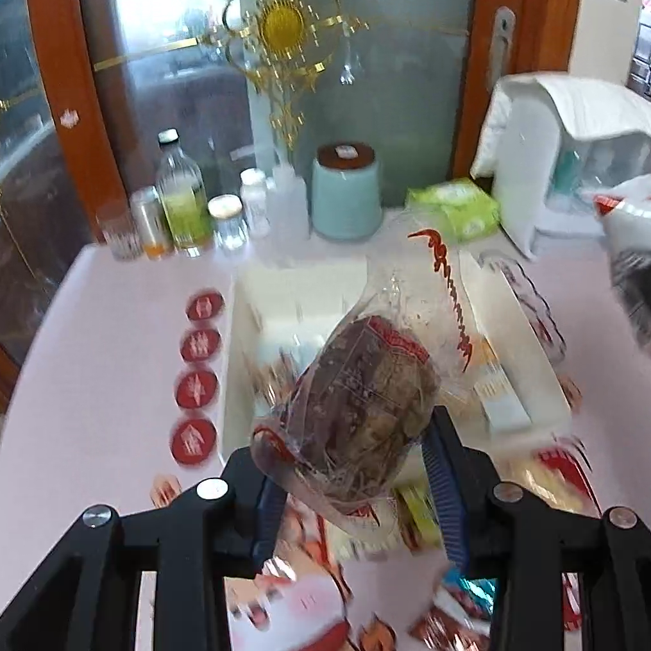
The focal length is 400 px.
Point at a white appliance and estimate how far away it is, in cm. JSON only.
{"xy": [561, 138], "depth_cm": 43.2}
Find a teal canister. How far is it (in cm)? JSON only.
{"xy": [347, 179], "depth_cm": 54.4}
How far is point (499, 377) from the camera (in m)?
0.413
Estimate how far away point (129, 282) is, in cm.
56.4
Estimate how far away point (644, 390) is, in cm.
43.2
